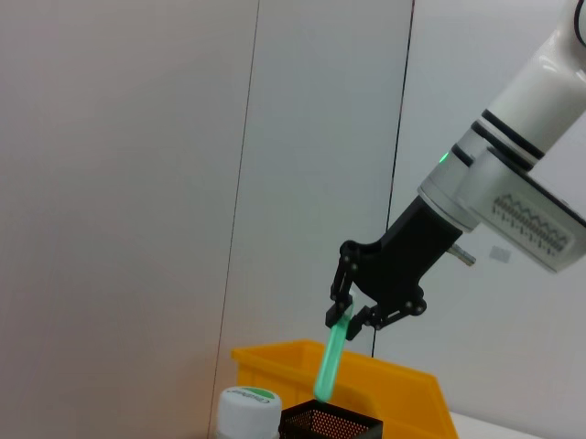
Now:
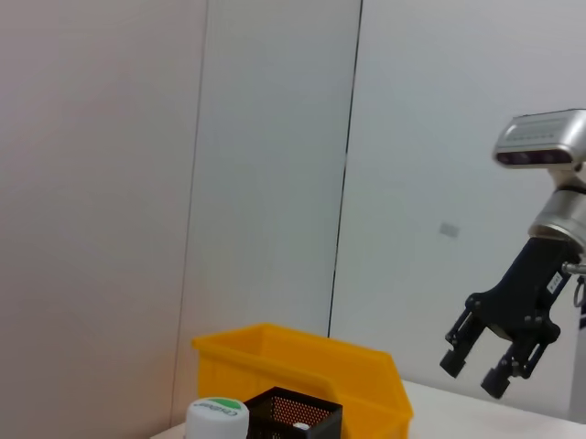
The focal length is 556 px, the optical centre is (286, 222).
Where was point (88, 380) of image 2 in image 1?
[128, 383]
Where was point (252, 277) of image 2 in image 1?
[295, 294]
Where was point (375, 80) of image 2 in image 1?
[426, 103]
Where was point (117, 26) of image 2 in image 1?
[172, 38]
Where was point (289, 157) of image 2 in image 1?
[336, 175]
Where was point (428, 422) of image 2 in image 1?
out of view
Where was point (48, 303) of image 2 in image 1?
[93, 302]
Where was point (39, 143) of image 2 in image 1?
[93, 145]
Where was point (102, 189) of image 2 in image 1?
[150, 194]
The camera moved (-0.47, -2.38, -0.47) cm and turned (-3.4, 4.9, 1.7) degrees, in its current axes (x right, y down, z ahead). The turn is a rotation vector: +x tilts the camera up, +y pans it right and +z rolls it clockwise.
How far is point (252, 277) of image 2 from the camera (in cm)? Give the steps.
Match in image 1: (295, 294)
Lens distortion: small
With the camera's turn undone = (295, 294) rotated by (3.4, -4.9, -1.7) degrees = (249, 261)
Disparity in y = 261 - 277 = -16 px
Pixels from centre = 261 - 222 = 39 px
Depth = (focal length · move down - pixels from centre · move ahead) / disparity = (556 · (-2.38) - 39 · (-0.47)) / (-16) = (-1323.28 - (-18.33)) / (-16) = -1304.95 / (-16) = 81.6 cm
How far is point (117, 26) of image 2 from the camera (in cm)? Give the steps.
Match in image 1: (172, 38)
Lens distortion: small
With the camera's turn undone = (172, 38) rotated by (3.4, -4.9, -1.7) degrees = (112, 0)
Disparity in y = 0 - 26 = -26 px
Pixels from centre = 0 - 222 = -222 px
Depth = (focal length · move down - pixels from centre · move ahead) / disparity = (556 · (-2.38) - (-222) · (-0.47)) / (-26) = (-1323.28 - 104.34) / (-26) = -1427.62 / (-26) = 54.9 cm
